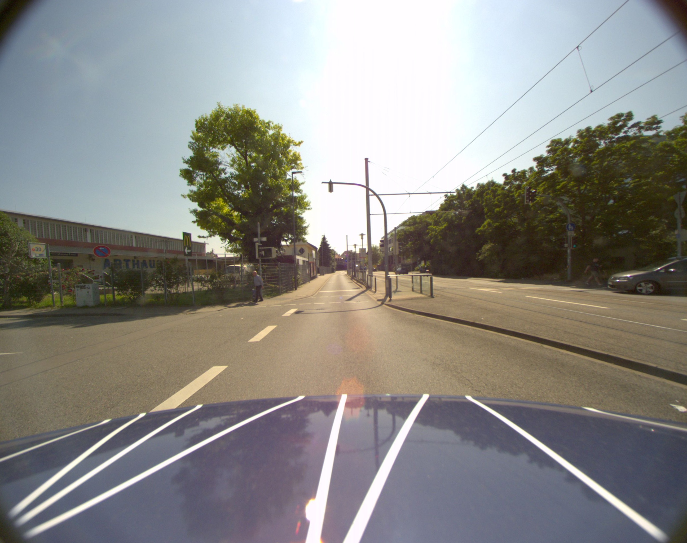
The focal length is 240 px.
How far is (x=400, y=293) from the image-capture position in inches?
575

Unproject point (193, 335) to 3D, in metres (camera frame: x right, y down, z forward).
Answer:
(-4.25, 1.72, 6.80)

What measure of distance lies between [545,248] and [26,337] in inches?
1151

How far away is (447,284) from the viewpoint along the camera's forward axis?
1844cm

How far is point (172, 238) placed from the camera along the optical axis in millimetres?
45466

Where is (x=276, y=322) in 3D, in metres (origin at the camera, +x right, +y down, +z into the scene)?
(-2.25, 1.59, 7.92)

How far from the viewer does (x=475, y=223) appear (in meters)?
34.3

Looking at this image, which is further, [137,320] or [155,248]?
[155,248]

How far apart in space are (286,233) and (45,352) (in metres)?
15.6

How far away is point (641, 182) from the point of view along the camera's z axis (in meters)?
17.5

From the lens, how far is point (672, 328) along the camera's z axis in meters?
5.37

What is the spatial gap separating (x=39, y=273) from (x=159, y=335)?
46.0ft

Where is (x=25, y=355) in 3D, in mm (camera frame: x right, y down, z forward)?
(-7340, 1870, 5545)

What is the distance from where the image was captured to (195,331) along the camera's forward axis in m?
7.22

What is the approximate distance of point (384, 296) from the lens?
13.8m

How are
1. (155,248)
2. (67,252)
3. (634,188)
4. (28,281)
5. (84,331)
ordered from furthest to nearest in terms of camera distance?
(155,248)
(67,252)
(634,188)
(28,281)
(84,331)

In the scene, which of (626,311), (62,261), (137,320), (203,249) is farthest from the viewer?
(203,249)

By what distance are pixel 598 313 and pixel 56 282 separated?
23.6 metres

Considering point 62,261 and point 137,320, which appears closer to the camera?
point 137,320

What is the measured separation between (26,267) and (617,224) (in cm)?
3392

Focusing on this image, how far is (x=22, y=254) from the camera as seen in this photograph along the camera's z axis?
13.2 metres

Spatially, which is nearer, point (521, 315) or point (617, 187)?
point (521, 315)

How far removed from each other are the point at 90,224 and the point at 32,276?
2483cm
